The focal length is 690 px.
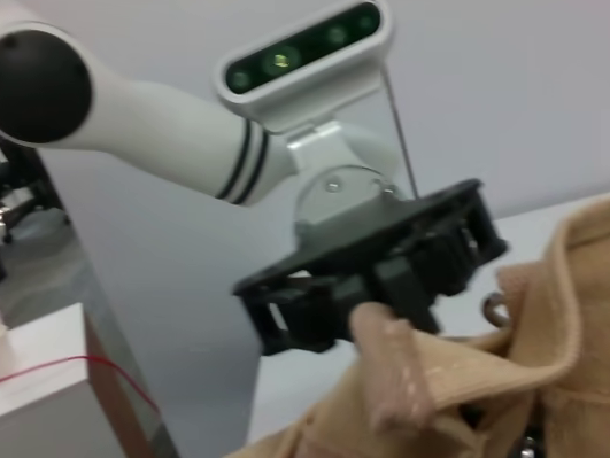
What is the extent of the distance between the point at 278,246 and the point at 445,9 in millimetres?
326

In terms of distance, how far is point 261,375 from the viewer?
65.6 cm

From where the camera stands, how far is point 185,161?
18.02 inches

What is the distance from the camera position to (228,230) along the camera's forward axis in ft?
2.73

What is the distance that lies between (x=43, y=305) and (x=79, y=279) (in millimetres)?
234

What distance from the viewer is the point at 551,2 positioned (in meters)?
0.75

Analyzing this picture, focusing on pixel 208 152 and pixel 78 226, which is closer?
pixel 208 152

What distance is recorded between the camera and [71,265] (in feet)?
11.67

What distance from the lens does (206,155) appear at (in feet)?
1.50

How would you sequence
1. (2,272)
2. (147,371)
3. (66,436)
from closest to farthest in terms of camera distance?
1. (147,371)
2. (66,436)
3. (2,272)

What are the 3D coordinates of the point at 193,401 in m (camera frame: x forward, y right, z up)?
(0.932, -0.149, -0.231)

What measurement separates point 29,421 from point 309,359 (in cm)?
75.0

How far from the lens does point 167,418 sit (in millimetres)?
942

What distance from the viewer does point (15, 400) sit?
1.21 meters

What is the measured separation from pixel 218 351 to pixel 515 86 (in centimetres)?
48.6

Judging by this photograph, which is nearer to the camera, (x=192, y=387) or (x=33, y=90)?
(x=33, y=90)

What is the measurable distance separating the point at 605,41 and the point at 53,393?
3.266 feet

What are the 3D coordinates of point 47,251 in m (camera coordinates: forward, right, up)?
(3.884, -1.419, -0.128)

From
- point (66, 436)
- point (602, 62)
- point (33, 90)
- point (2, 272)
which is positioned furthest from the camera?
point (2, 272)

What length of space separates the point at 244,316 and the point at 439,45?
0.40 meters

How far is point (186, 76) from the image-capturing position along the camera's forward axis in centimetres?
76.8

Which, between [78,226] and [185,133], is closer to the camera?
[185,133]

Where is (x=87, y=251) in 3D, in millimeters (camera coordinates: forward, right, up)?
(843, -261, -28)
